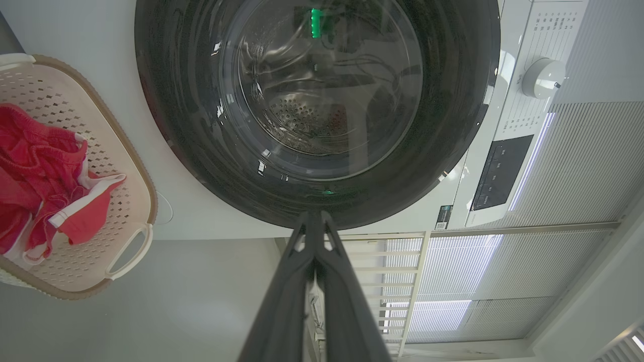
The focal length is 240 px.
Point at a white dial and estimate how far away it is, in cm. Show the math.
Position in the image: (544, 76)
Edges: (537, 98), (549, 59)
Span in the image = √((549 − 537)² + (98 − 59)²) = 41 px
Actual span ≈ 5.5 cm
Distance = focal length × actual span / span in the image = 240 × 5.5 / 41 = 32.2 cm
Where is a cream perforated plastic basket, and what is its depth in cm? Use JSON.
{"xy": [72, 113], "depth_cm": 34.6}
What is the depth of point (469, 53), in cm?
30.9
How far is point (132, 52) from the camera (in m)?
0.37
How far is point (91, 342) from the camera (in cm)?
45.9
